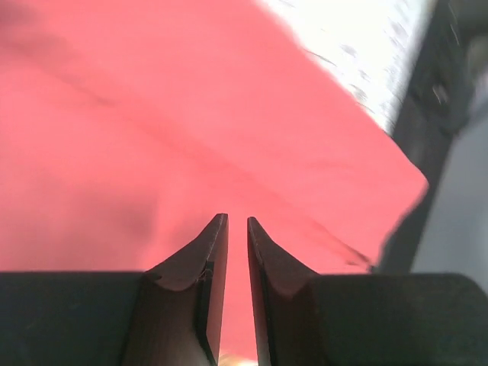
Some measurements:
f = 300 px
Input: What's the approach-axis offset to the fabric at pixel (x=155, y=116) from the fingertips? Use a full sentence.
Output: Along the tool axis, the fabric at pixel (x=155, y=116) sits beyond the tool tip by 8.6 centimeters.
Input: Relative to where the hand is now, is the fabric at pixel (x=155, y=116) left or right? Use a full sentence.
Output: Aligning the TCP with the fabric at pixel (x=155, y=116) requires a shift to the left.
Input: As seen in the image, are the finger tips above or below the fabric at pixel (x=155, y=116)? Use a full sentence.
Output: The finger tips appear below the fabric at pixel (x=155, y=116) in the image.
